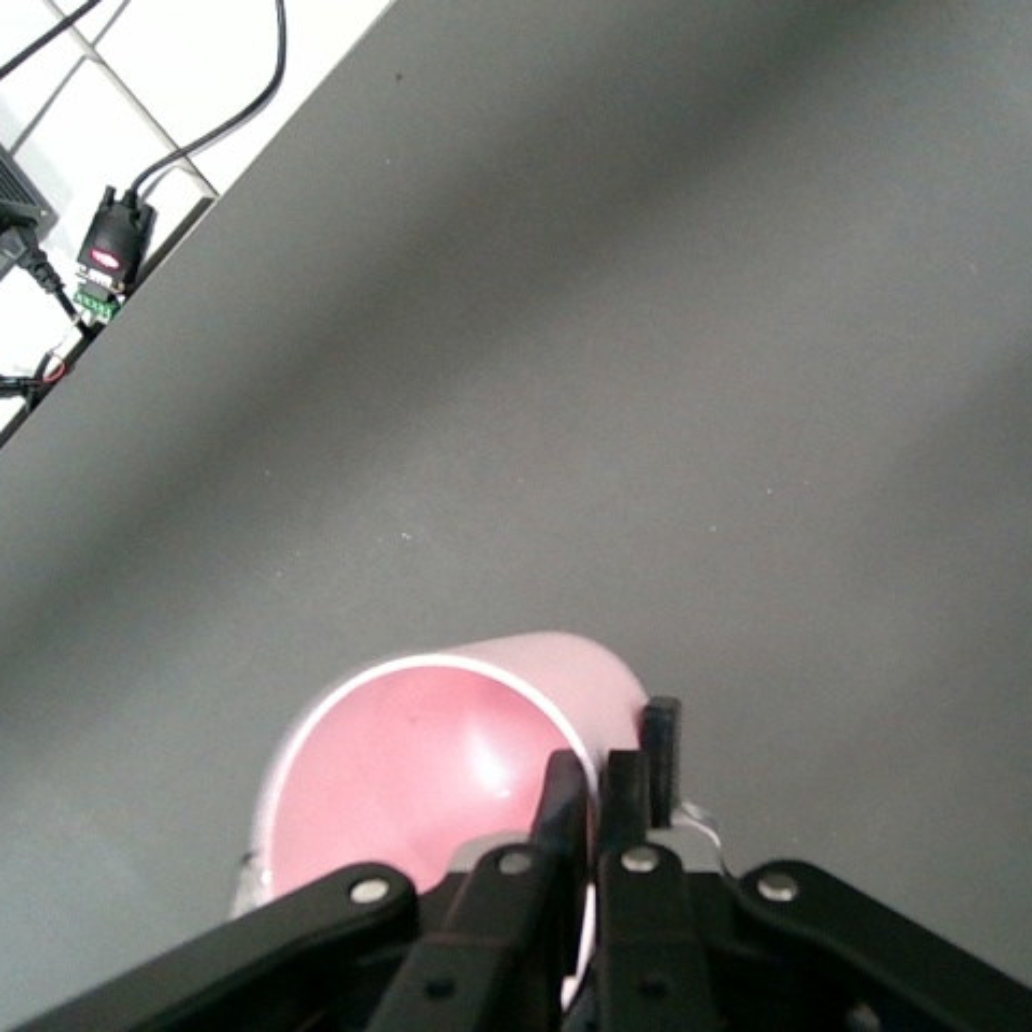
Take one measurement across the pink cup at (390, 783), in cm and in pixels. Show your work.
Real span ≈ 10.0 cm
Edge pixels: (248, 864), (615, 656)
Span in pixels = √((615 - 248)² + (864 - 656)²) = 422 px
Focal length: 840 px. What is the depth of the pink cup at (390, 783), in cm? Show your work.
Depth = focal length × real span / span in pixels = 840 × 10.0 / 422 = 19.9 cm
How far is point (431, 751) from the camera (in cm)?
22.5
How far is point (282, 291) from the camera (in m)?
0.545
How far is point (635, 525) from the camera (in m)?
0.537
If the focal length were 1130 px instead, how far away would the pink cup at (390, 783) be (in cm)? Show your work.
Depth = focal length × real span / span in pixels = 1130 × 10.0 / 422 = 26.8 cm
